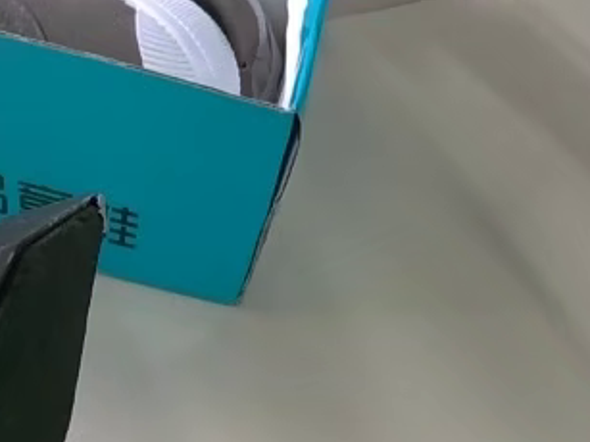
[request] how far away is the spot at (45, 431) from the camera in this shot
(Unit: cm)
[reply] The spot at (45, 431) sits about 8.2 cm away.
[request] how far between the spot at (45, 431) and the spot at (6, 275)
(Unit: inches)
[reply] It's about 0.7 in.
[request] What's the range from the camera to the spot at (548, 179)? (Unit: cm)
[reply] Its depth is about 32.1 cm.
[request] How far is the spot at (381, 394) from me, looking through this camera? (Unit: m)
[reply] Somewhere near 0.231 m.
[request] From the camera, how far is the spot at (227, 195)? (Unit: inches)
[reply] That's 8.2 in.
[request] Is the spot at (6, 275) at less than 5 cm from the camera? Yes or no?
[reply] No
